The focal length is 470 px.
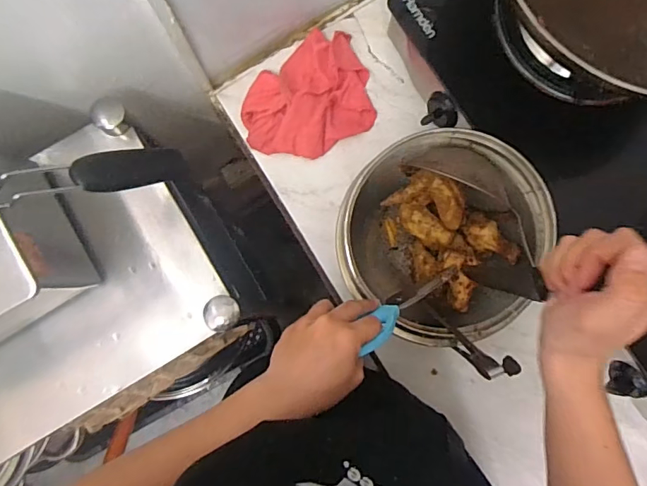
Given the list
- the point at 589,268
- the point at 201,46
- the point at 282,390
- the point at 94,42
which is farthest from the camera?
the point at 201,46

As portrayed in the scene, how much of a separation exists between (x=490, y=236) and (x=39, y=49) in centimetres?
52.9

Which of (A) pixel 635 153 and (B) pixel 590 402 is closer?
(B) pixel 590 402

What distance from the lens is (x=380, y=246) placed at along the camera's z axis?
0.607 m

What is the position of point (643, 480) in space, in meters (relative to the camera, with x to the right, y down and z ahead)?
(0.417, 0.310, 0.616)

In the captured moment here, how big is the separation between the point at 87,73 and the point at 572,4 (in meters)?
0.574

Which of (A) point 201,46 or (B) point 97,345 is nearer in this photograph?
(B) point 97,345

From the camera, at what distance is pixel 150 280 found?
523 mm

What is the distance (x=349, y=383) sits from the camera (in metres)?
0.398

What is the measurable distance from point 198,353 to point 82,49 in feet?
1.471

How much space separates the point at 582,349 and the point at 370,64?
49.9 centimetres

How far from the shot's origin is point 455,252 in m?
0.557

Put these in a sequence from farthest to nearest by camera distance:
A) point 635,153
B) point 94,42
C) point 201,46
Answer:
point 635,153
point 201,46
point 94,42

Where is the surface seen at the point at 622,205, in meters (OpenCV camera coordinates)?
(0.444, -0.056, 0.701)

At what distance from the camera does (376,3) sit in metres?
0.670

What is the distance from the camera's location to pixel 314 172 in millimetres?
640

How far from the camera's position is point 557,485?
33.1cm

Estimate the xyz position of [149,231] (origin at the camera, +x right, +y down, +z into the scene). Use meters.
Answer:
(-0.192, -0.013, 0.521)

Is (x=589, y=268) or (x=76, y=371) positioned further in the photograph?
(x=76, y=371)

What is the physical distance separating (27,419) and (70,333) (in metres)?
0.100

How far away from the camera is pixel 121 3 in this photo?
0.457 metres

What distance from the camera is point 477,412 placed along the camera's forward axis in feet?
1.976

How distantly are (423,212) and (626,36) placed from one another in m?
0.315
